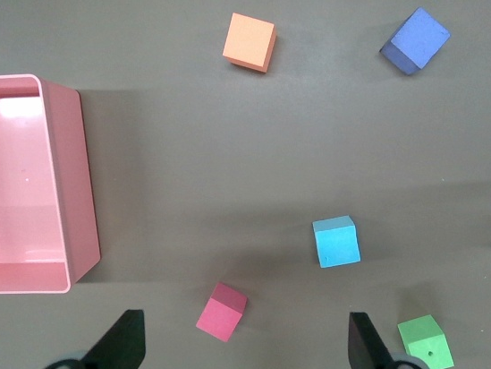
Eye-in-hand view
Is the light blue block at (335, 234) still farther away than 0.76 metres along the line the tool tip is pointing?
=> No.
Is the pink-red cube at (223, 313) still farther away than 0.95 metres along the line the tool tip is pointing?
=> No.
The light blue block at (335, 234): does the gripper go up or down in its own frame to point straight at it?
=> down
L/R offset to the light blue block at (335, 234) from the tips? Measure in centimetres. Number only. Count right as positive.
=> 10.9
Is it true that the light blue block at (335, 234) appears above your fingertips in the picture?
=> Yes.
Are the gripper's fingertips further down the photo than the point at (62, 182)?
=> Yes.
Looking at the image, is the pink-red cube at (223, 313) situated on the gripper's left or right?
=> left
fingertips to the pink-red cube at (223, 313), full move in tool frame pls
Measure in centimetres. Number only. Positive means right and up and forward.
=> [-6.7, -17.5, 38.3]
